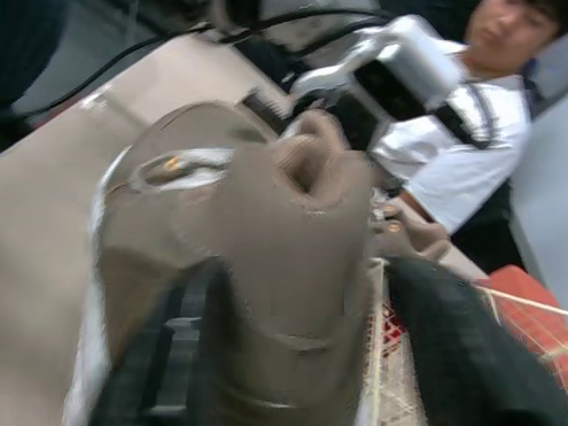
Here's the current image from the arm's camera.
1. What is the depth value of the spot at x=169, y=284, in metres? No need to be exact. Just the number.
0.09
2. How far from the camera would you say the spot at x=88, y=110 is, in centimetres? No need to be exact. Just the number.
42
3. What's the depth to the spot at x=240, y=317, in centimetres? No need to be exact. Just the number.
10
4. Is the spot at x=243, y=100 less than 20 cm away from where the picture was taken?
No
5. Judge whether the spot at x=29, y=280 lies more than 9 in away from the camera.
Yes
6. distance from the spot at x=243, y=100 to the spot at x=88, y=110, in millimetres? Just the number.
170
